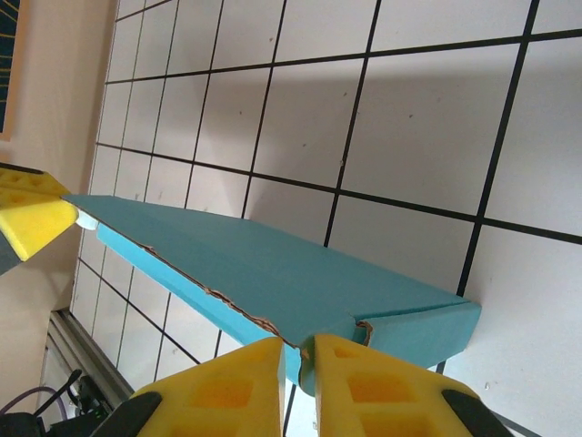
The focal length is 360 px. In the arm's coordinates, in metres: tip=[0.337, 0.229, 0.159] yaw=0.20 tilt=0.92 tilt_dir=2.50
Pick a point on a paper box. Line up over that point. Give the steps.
Paper box: at (274, 263)
Where the gripper would land: (358, 340)
Error right in the image ≈ -0.050 m
Error up in the image ≈ 0.027 m
Image right, in the arm's axes = (cos(yaw), sin(yaw)) = (cos(0.20), sin(0.20)) = (0.980, 0.199)
Image up, in the arm's axes = (-sin(yaw), cos(yaw)) = (-0.199, 0.980)
Move = error right * image right + error up * image up = -0.050 * (0.980, 0.199) + 0.027 * (-0.199, 0.980) = (-0.054, 0.017) m
New position = tip + move = (0.337, 0.229) + (-0.054, 0.017) = (0.283, 0.246) m
Distance to move = sqrt((-0.054)^2 + 0.017^2) = 0.057 m
Lined up to begin with (within 0.02 m)? 0.057 >= 0.02, so no
